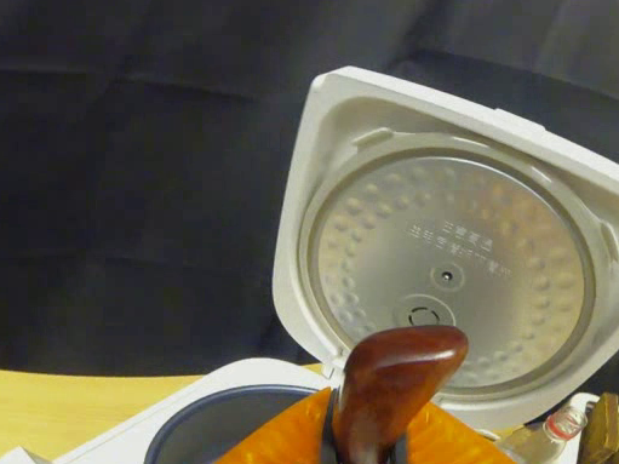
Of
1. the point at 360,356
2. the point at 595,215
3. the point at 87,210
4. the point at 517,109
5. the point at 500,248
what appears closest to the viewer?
the point at 360,356

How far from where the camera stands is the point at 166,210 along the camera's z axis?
2.822 ft

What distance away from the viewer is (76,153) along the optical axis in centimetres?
71.0

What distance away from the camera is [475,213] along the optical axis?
0.188 metres

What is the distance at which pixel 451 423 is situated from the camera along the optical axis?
10.6 centimetres

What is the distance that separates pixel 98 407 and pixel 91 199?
56.3cm

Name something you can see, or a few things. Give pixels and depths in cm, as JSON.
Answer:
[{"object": "wooden spoon", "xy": [387, 383], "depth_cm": 8.4}]

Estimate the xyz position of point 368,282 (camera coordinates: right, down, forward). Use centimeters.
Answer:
(3.7, 3.6, 23.9)

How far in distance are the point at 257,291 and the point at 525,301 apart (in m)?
0.839

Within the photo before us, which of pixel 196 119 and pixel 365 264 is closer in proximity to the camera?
pixel 365 264

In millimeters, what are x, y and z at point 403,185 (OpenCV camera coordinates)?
(51, -28, 205)

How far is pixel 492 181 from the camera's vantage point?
0.582 feet

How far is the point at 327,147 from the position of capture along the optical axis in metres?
0.216

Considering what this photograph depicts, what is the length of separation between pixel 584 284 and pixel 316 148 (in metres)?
0.169

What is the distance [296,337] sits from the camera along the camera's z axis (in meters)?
0.278

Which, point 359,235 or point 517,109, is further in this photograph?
point 517,109

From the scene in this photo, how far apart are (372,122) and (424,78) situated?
0.615 metres

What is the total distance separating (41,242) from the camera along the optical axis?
2.552 feet
